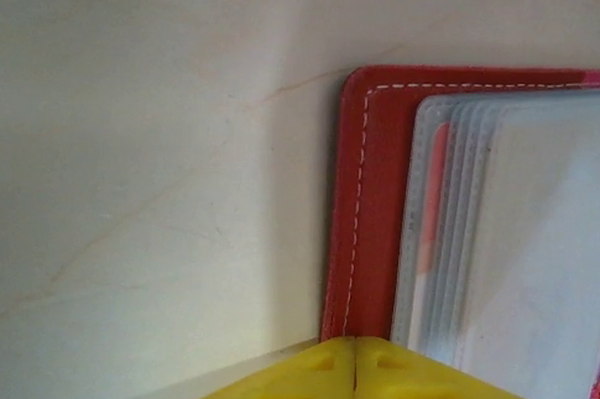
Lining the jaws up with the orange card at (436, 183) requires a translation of 13 mm to the right and 36 mm up.
